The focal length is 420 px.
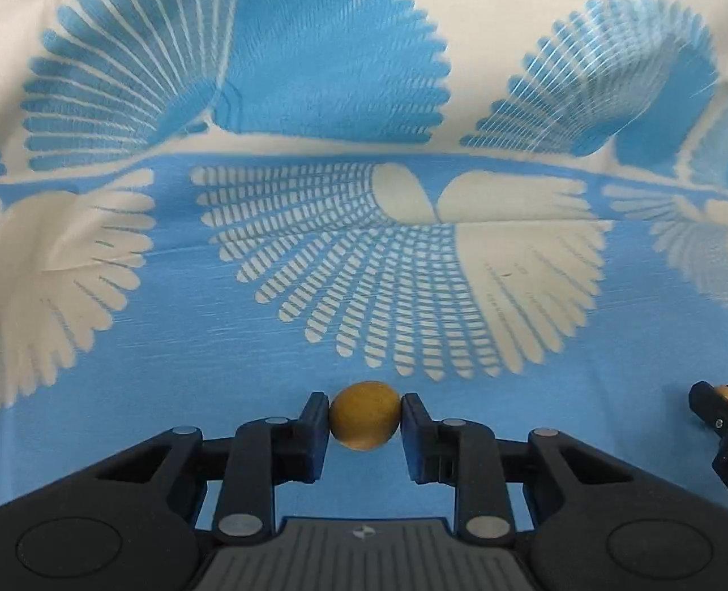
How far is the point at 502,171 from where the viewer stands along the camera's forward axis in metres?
0.256

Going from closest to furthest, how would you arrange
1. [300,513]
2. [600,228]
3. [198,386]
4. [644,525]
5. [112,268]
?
[644,525], [300,513], [198,386], [112,268], [600,228]

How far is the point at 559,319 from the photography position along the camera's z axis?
22.0 centimetres

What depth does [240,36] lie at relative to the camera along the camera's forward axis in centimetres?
19.3

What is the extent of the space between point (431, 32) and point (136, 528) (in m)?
0.237

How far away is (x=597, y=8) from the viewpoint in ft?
0.584

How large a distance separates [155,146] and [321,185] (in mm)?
100

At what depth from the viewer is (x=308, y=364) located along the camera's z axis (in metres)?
0.193

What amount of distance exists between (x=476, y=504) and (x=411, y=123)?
0.194 metres

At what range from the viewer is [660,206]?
11.39 inches

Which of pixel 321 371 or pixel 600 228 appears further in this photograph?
pixel 600 228

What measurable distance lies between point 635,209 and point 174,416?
0.341 metres

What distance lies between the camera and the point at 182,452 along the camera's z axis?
8.2cm

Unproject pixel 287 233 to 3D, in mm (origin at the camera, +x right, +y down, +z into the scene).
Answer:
(-41, -33, 224)

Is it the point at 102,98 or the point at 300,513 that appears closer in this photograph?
the point at 300,513

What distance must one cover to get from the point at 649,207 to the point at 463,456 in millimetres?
311

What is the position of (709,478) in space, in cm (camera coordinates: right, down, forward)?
(20.6, 10.8, 16.9)

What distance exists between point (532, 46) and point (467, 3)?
43mm

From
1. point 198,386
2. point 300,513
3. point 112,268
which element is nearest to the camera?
point 300,513

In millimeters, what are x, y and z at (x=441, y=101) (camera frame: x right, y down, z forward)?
(41, -102, 202)

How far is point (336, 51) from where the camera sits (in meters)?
0.198

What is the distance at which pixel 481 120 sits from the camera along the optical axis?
0.215 metres

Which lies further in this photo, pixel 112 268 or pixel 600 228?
pixel 600 228
